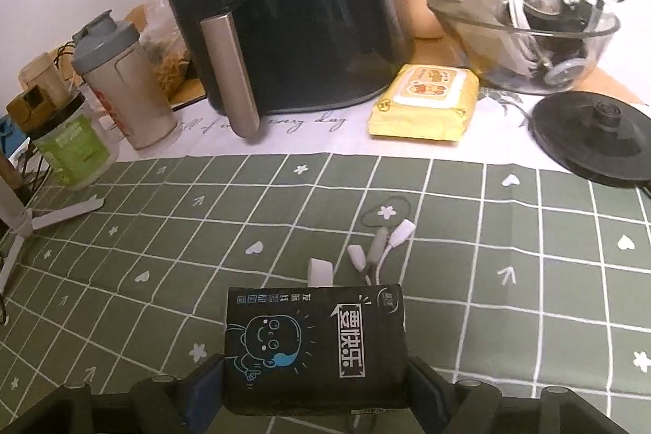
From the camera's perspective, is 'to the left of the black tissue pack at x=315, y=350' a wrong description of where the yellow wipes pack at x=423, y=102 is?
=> yes
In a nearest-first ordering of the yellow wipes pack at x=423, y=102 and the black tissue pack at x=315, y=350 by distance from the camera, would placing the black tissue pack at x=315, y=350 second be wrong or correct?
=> wrong
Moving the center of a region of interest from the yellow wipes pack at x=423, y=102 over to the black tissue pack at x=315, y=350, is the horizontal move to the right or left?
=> left
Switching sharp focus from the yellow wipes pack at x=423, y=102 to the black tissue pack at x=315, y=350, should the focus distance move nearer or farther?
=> nearer
